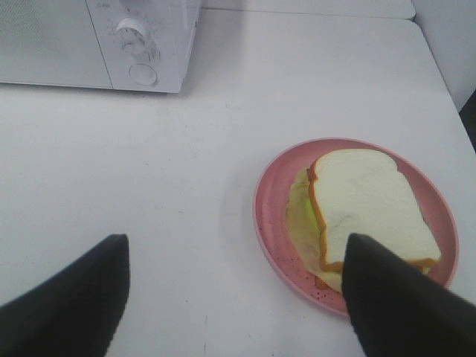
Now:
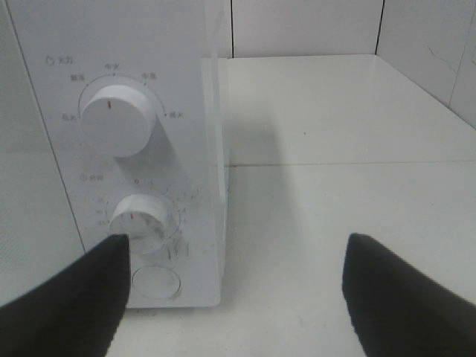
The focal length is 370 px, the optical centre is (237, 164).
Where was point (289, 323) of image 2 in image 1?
[220, 107]
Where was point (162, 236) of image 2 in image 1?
[144, 44]
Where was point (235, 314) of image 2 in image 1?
[190, 100]
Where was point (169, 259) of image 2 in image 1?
[149, 61]
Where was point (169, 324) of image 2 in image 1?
[152, 101]
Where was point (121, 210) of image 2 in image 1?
[120, 26]
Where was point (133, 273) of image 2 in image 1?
[129, 67]
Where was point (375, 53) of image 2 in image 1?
out of view
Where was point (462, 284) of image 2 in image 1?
[330, 95]
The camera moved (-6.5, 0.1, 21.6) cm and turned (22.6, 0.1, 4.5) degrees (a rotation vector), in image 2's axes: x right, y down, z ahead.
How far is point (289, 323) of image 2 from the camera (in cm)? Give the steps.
Same point in image 1: (220, 107)
Lens distortion: small
With the camera's turn undone = (220, 107) rotated by (-22.6, -0.1, -4.5) degrees = (220, 257)
Shift in x = 220 - 289 = -69 px
Pixels from centre = 220 - 237 = -17 px
Depth = (focal length * move right - pixels from centre * move ahead) / shift = (370 * (-6.5) - (-17) * 21.6) / (-69) = (-2405 - (-367.2)) / (-69) = -2037.8 / (-69) = 29.5 cm
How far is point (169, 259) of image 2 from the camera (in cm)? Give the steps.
Same point in image 1: (149, 61)
Lens distortion: small
With the camera's turn undone = (149, 61) rotated by (-22.6, -0.1, -4.5) degrees = (149, 217)
Shift in y = 217 - 259 = -42 px
Pixels from centre = 217 - 164 = 53 px
Depth = (focal length * move down - pixels from centre * move ahead) / shift = (370 * 0.1 - 53 * 21.6) / (-42) = (37 - 1144.8) / (-42) = -1107.8 / (-42) = 26.4 cm
